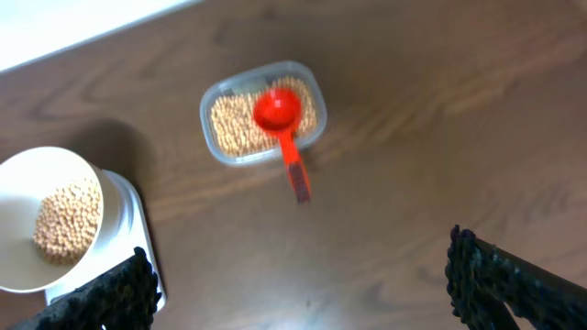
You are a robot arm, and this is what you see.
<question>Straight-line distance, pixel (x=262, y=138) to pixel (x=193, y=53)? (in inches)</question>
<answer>Around 8.4 in.</answer>
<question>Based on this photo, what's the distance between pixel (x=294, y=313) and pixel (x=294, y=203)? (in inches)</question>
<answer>About 5.7 in.</answer>
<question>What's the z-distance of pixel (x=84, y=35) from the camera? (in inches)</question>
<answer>Looks like 19.7 in.</answer>
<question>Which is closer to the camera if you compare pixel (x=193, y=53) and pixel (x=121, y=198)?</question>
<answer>Going with pixel (x=121, y=198).</answer>
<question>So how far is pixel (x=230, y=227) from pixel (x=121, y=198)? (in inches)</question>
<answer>6.0 in</answer>
